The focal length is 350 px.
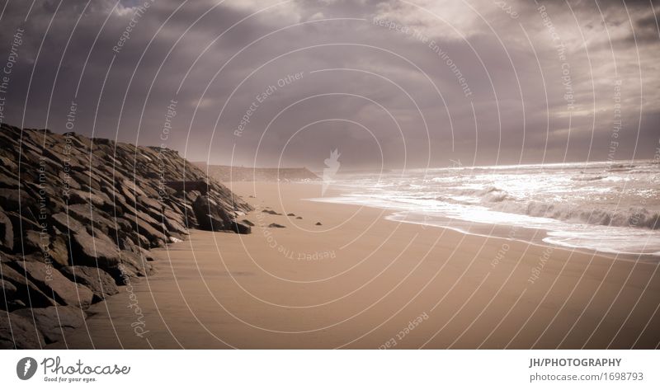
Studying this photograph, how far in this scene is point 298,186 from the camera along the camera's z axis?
64.9 metres

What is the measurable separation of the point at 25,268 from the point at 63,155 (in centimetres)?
698

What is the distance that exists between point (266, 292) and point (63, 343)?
357 cm

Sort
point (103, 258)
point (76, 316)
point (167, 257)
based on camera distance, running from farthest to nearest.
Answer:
point (167, 257) > point (103, 258) > point (76, 316)

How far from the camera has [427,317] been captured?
6.87 metres

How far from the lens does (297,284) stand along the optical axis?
827 cm

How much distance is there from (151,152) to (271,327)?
66.1ft

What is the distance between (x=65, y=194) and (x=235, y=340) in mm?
6375

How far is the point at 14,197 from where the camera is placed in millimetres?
7363

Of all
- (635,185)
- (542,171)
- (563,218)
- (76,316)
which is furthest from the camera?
(542,171)

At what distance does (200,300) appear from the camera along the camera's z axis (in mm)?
7039

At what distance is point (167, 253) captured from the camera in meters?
9.79

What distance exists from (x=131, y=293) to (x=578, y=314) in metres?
9.19

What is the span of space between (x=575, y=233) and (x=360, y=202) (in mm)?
17548

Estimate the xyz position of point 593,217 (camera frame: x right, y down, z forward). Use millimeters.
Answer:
(13867, 1172, 18203)

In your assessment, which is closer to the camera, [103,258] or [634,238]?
[103,258]

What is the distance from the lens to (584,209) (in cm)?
1927

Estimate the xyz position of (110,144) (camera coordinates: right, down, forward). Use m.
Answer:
(-10.67, -2.45, 16.86)

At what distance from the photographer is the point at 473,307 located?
7.29m

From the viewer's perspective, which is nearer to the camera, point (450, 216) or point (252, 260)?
point (252, 260)

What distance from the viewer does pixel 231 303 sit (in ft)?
23.0

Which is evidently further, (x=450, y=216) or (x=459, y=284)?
(x=450, y=216)

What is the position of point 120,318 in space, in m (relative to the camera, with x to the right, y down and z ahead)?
(-3.66, 2.17, 6.06)
